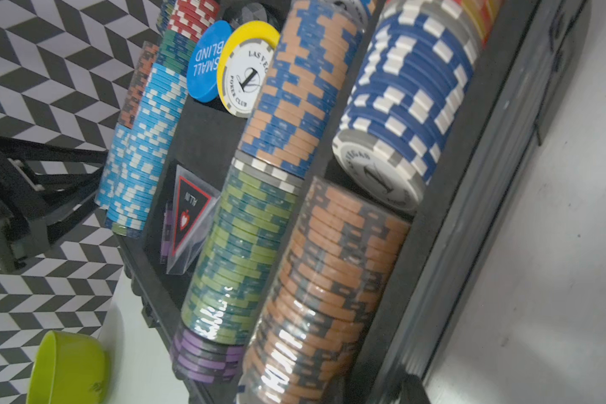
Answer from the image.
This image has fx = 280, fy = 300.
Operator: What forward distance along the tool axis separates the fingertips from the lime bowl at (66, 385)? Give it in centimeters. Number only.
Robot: 13.6
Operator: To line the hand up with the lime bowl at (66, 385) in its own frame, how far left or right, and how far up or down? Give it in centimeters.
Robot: left 30.4 / down 19.2
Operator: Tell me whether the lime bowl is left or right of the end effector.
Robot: left
